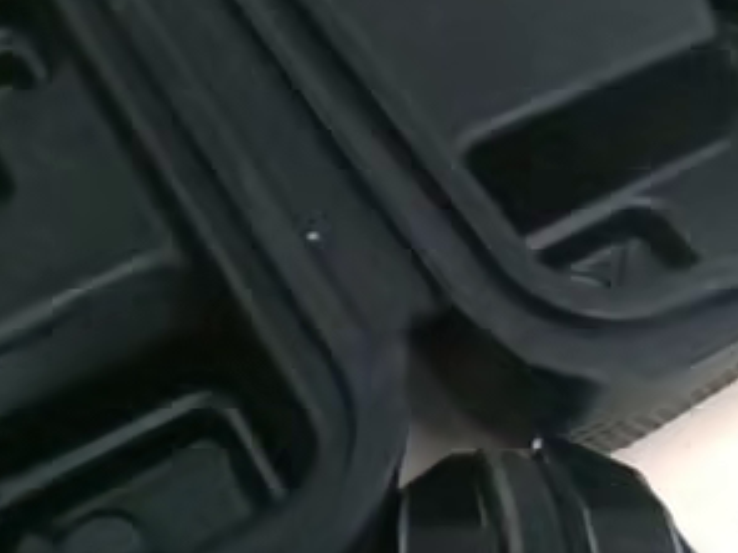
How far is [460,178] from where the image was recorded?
3.76 inches

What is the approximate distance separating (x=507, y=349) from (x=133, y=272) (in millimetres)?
38

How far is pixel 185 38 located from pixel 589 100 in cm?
4.3

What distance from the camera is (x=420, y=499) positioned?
0.081 meters

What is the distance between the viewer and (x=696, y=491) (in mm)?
103

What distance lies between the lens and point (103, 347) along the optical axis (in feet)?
0.321

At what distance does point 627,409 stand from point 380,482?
0.090 ft

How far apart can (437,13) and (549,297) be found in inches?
1.62

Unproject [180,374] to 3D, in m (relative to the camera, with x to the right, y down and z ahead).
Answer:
(-0.019, 0.010, 0.102)

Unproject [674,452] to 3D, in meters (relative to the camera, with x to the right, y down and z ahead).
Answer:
(0.034, 0.020, 0.106)

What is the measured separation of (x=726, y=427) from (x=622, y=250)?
0.023 m

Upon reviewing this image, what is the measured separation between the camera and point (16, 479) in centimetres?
10.0

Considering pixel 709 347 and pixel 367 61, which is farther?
pixel 367 61

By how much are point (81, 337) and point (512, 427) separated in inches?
1.68

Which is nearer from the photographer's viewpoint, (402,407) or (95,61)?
(402,407)

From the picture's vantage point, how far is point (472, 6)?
0.112 metres

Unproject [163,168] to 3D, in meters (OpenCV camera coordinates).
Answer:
(-0.020, -0.010, 0.100)

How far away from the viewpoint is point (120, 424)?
4.02 inches

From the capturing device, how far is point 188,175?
99 millimetres

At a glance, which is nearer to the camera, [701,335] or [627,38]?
[701,335]

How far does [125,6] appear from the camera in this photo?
0.110m
